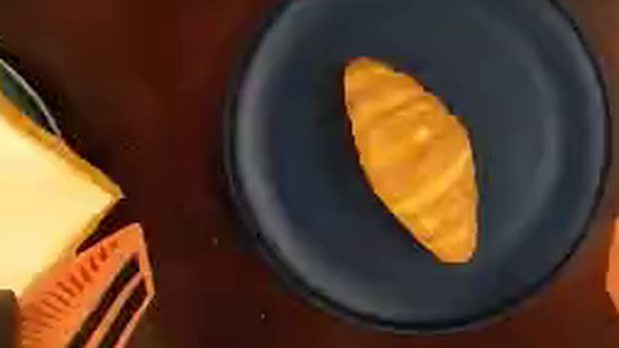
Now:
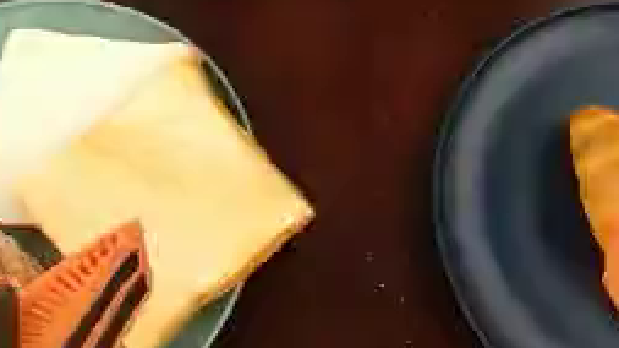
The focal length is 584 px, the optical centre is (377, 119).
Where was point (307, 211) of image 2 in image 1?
[115, 194]
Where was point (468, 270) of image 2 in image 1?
[263, 215]
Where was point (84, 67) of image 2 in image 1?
out of view
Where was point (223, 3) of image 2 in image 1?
out of view
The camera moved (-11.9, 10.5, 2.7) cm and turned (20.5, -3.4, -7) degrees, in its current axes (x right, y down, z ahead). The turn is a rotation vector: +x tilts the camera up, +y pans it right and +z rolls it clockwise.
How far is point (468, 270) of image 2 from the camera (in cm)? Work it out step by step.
Same point in image 1: (263, 215)
Lens distortion: small
With the camera's turn undone = (263, 215) rotated by (-20.5, 3.4, 7) degrees = (260, 435)
Disparity in x = 260 - 468 = -208 px
Pixels from centre = 260 - 377 = -117 px
Depth = (focal length * move right - pixels from centre * move ahead) / disparity = (584 * (-11.9) - (-117) * 2.7) / (-208) = (-6949.6 - (-315.9)) / (-208) = -6633.7 / (-208) = 31.9 cm
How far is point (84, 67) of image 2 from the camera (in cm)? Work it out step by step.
Same point in image 1: out of view, so can't triangulate
Estimated depth: about 33.0 cm
